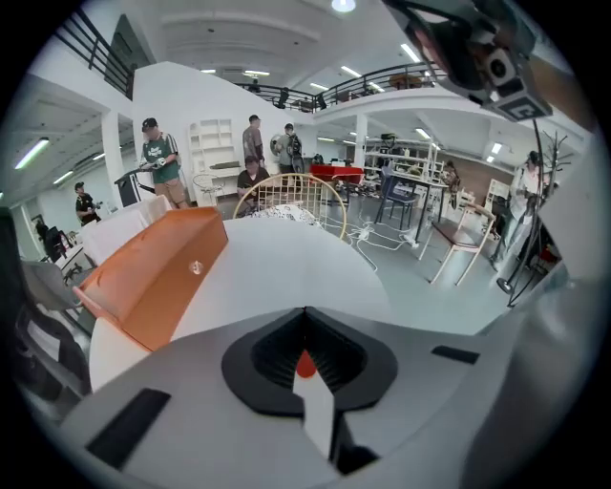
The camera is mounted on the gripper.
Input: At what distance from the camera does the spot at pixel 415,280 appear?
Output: I'd say 1023 millimetres.
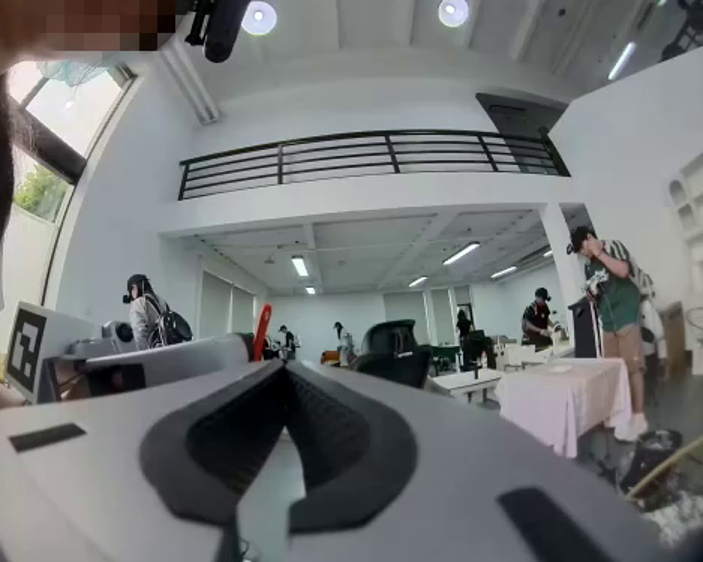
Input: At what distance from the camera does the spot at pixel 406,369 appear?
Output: I'd say 1189 millimetres.
